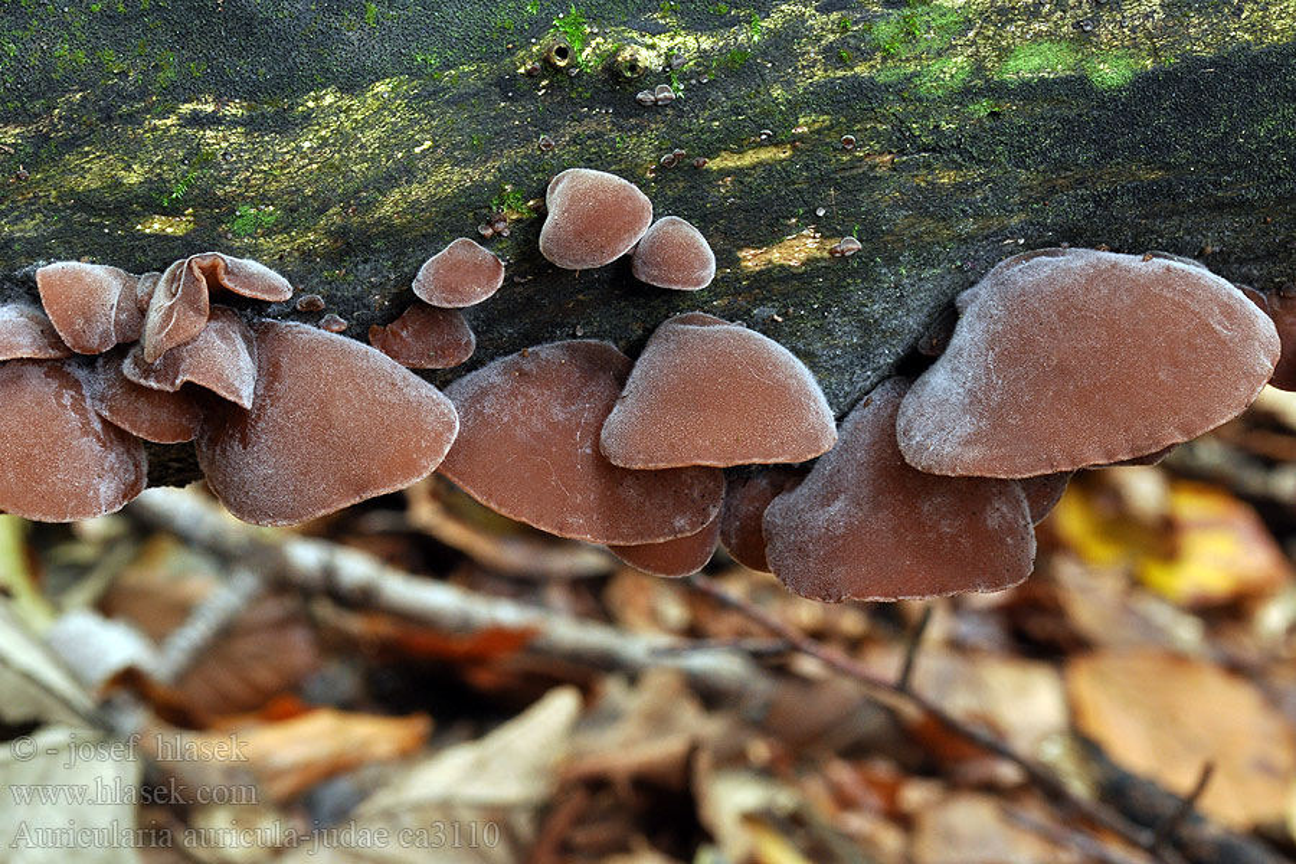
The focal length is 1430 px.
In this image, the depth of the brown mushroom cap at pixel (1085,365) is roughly 20 centimetres.
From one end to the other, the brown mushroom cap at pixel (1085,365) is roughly 5 centimetres.
